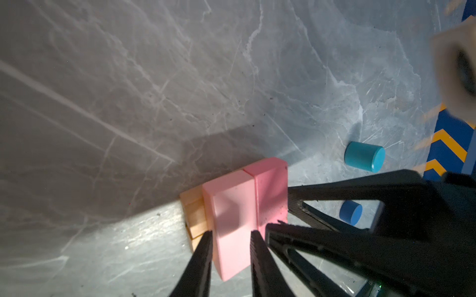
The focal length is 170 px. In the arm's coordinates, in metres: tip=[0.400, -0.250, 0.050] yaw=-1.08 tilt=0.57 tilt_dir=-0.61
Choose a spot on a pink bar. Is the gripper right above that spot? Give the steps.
Pink bar: pixel (228, 192)
Going straight down, the gripper lands at: (224, 234)
Gap right in the picture ≈ 0.003 m
Gap up in the picture ≈ 0.025 m
Picture right, in the arm's axes = (cos(yaw), sin(yaw)) = (cos(-1.08), sin(-1.08)) = (0.471, -0.882)
Picture up, in the arm's axes = (-sin(yaw), cos(yaw)) = (0.882, 0.471)
Move = gap right · picture right + gap up · picture up = 0.003 · (0.471, -0.882) + 0.025 · (0.882, 0.471) = (0.023, 0.009) m
Goal = tip + move = (0.400, -0.250) + (0.023, 0.009) = (0.423, -0.241) m
Length of the move = √(0.023² + 0.009²) = 0.025 m
Lined up (within 0.02 m)? 0.025 ≥ 0.02, so no
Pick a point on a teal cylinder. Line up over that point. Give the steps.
Teal cylinder: pixel (364, 156)
Going straight down, the gripper lands at: (224, 234)
Gap right in the picture ≈ 0.186 m
Gap up in the picture ≈ 0.016 m
Picture right, in the arm's axes = (cos(yaw), sin(yaw)) = (cos(-1.08), sin(-1.08)) = (0.471, -0.882)
Picture up, in the arm's axes = (-sin(yaw), cos(yaw)) = (0.882, 0.471)
Move = gap right · picture right + gap up · picture up = 0.186 · (0.471, -0.882) + 0.016 · (0.882, 0.471) = (0.102, -0.157) m
Goal = tip + move = (0.400, -0.250) + (0.102, -0.157) = (0.502, -0.407) m
Length of the move = √(0.102² + (-0.157)²) = 0.187 m
Lined up to begin with (within 0.02 m)? 0.187 ≥ 0.02, so no
